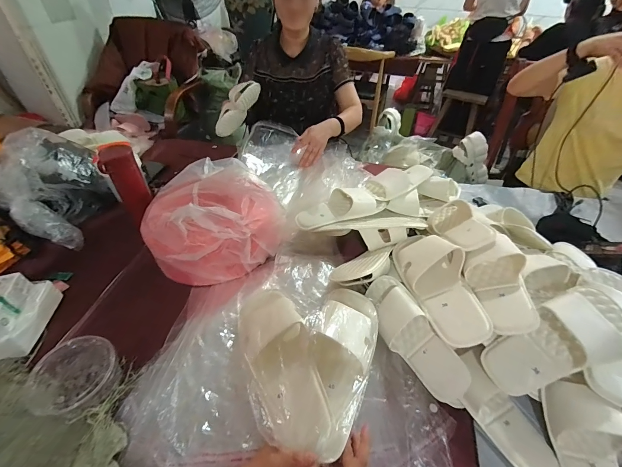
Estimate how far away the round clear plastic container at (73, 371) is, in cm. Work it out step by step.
Opposite edges: (27, 377), (120, 377)
Actual size across the line of sight ≈ 14.8 cm
Size in pixels = 120 − 27 = 93 px
Focal length ≈ 290 px
Depth = focal length × actual size / size in pixels = 290 × 14.8 / 93 = 46.2 cm
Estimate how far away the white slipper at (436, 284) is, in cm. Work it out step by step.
Opposite edges: (420, 236), (467, 348)
Actual size across the line of sight ≈ 24.2 cm
Size in pixels = √((467 − 420)² + (348 − 236)²) = 121 px
Depth = focal length × actual size / size in pixels = 290 × 24.2 / 121 = 58.0 cm
